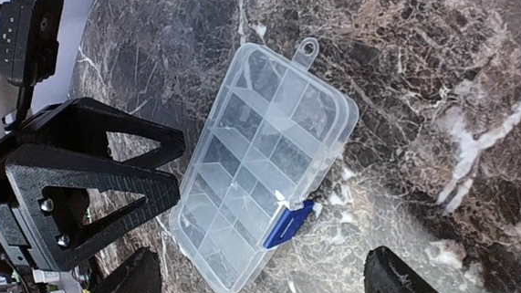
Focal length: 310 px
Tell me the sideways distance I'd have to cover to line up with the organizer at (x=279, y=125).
right 8 mm
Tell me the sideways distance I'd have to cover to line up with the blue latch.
right 13 mm
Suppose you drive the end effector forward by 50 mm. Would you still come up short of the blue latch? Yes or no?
no
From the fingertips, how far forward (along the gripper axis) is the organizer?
64 mm
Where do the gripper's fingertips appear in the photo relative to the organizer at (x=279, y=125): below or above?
below
